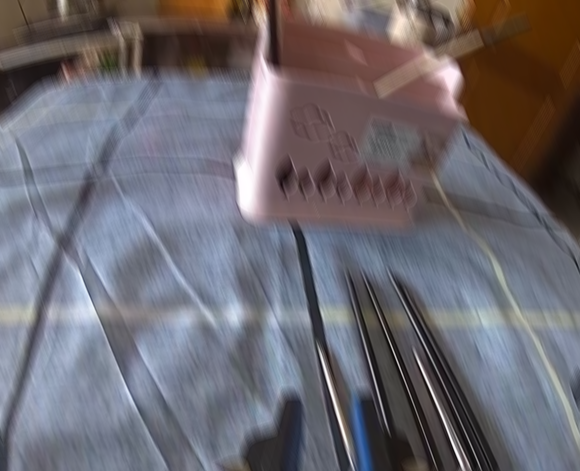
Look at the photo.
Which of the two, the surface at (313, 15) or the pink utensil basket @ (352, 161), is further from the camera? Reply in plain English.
Of the surface at (313, 15) and the pink utensil basket @ (352, 161), the more remote from the camera is the surface at (313, 15).
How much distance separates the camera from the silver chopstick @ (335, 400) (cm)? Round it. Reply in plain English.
The distance from the camera to the silver chopstick @ (335, 400) is 16 cm.
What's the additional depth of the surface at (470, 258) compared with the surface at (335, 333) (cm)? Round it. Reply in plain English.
The depth offset of the surface at (470, 258) relative to the surface at (335, 333) is 8 cm.
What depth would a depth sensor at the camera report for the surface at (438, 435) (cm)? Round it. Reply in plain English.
The surface at (438, 435) lies at roughly 15 cm from the camera.
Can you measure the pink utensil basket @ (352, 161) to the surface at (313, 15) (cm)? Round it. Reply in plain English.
Straight-line distance, the pink utensil basket @ (352, 161) to the surface at (313, 15): 143 cm.
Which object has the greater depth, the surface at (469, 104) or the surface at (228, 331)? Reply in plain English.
Seen from the camera, of the surface at (469, 104) and the surface at (228, 331) the further one is the surface at (469, 104).
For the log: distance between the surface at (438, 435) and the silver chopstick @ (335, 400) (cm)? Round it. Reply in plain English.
The direct distance between the surface at (438, 435) and the silver chopstick @ (335, 400) works out to 6 cm.
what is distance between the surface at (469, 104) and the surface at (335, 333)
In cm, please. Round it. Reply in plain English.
In the real scene, the surface at (469, 104) and the surface at (335, 333) are separated by 154 cm, point to point.
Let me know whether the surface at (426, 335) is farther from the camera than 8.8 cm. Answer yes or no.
yes
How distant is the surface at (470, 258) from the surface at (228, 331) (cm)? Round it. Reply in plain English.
As the crow flies, the surface at (228, 331) to the surface at (470, 258) is 21 cm.
